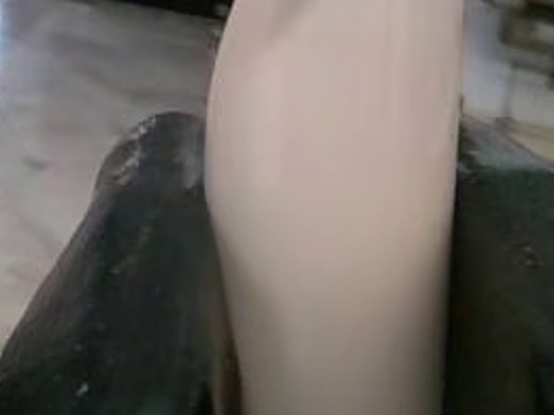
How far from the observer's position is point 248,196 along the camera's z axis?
71 millimetres

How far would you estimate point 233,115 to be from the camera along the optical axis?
71 mm

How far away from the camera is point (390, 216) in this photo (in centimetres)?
6.9

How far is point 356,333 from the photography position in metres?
0.07

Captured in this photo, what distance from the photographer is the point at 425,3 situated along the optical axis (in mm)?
67

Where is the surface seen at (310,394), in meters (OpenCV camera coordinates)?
(0.003, 0.016, 0.075)

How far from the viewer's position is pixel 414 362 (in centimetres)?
7.5

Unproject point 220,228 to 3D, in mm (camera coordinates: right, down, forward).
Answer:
(-5, 2, 73)

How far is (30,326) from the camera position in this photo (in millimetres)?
66

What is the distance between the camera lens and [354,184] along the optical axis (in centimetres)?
6.8

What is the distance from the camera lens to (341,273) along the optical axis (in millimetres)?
70

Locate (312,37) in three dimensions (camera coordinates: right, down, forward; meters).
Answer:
(0.003, -0.013, 0.066)
